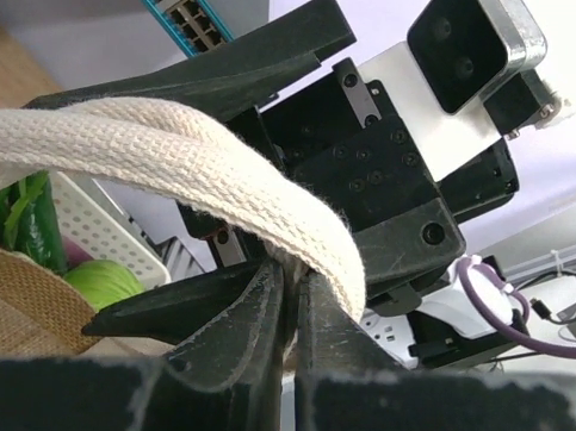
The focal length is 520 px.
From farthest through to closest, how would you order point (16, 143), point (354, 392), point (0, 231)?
point (0, 231)
point (16, 143)
point (354, 392)

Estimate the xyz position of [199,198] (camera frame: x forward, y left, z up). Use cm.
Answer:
(12.0, 2.0, 0.4)

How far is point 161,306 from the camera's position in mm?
145

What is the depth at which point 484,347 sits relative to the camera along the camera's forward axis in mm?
496

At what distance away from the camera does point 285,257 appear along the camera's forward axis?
13.7 centimetres

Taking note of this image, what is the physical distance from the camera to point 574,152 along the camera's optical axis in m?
0.832

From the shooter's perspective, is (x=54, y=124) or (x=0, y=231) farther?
(x=0, y=231)

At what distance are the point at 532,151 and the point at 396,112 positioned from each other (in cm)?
71.7

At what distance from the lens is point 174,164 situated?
0.386 ft

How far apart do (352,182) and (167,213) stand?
67.1 centimetres

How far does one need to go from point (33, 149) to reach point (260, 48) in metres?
0.099

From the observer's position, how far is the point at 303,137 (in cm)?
22.3

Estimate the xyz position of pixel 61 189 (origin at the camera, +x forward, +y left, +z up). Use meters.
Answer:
(0.557, 0.239, 0.027)

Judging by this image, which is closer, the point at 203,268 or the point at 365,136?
the point at 365,136

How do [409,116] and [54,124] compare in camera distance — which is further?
[409,116]

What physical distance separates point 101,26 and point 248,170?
2.149 ft

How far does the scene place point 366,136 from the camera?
0.201 metres

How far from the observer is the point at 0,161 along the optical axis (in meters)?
0.118

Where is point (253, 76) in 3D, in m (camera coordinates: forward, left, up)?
(0.187, 0.012, 0.050)

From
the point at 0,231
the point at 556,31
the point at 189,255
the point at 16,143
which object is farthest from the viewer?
the point at 189,255

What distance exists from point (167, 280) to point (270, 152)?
469 millimetres

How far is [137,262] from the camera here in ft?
2.052

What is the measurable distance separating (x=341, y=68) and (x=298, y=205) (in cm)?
10.7
